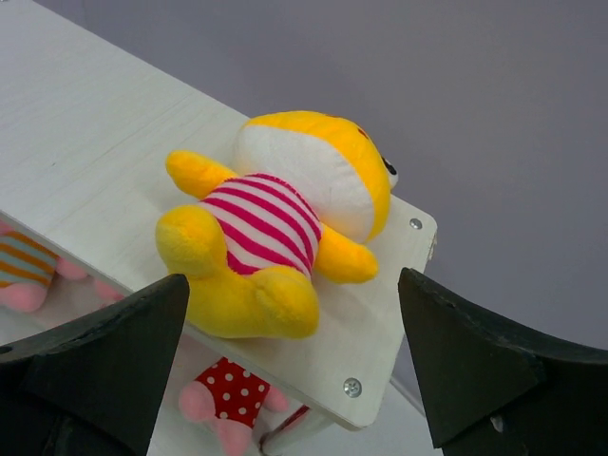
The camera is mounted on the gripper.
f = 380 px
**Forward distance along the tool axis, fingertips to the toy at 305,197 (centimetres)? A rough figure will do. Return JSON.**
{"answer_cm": 8}

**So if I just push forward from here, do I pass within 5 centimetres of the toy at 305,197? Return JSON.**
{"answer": true}

